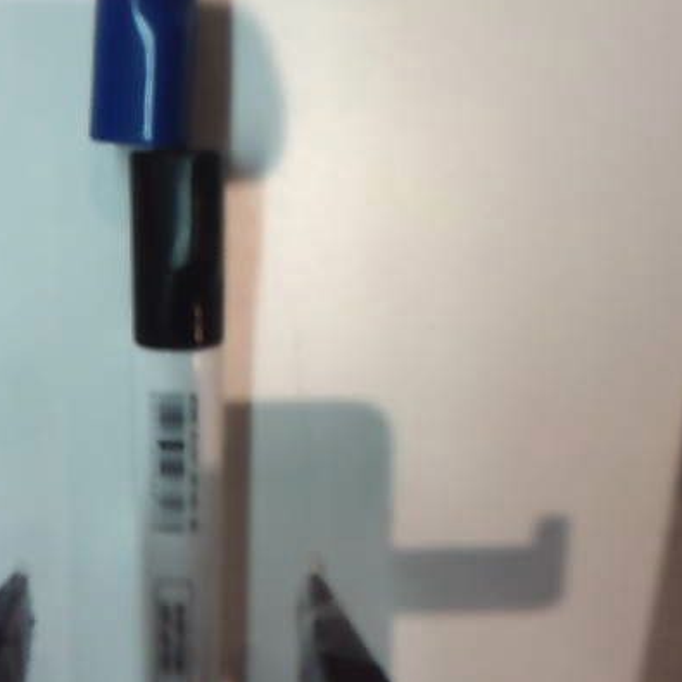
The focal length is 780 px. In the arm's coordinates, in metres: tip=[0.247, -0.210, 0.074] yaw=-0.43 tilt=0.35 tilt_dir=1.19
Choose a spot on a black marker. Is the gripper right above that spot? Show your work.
Black marker: at (173, 530)
Spot straight below the gripper: (189, 491)
Gap right in the picture ≈ -0.003 m
Gap up in the picture ≈ -0.007 m
Picture right, in the arm's axes = (cos(yaw), sin(yaw)) = (cos(-0.43), sin(-0.43)) = (0.909, -0.417)
Picture up, in the arm's axes = (-sin(yaw), cos(yaw)) = (0.417, 0.909)
Move = gap right × picture right + gap up × picture up = -0.003 × (0.909, -0.417) + (-0.007) × (0.417, 0.909) = (-0.006, -0.005) m
Target = tip + move = (0.247, -0.210) + (-0.006, -0.005) = (0.241, -0.215) m
Distance to move = √((-0.006)² + (-0.005)²) = 0.008 m
Lined up (within 0.02 m)? 0.008 < 0.02, so yes
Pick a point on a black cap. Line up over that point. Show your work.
Black cap: at (176, 251)
Spot straight below the gripper: (189, 491)
Gap right in the picture ≈ -0.003 m
Gap up in the picture ≈ 0.039 m
Picture right, in the arm's axes = (cos(yaw), sin(yaw)) = (cos(-0.43), sin(-0.43)) = (0.909, -0.417)
Picture up, in the arm's axes = (-sin(yaw), cos(yaw)) = (0.417, 0.909)
Move = gap right × picture right + gap up × picture up = -0.003 × (0.909, -0.417) + 0.039 × (0.417, 0.909) = (0.014, 0.037) m
Target = tip + move = (0.247, -0.210) + (0.014, 0.037) = (0.261, -0.173) m
Distance to move = √(0.014² + 0.037²) = 0.040 m
Already lined up (within 0.02 m)? 0.040 ≥ 0.02, so no
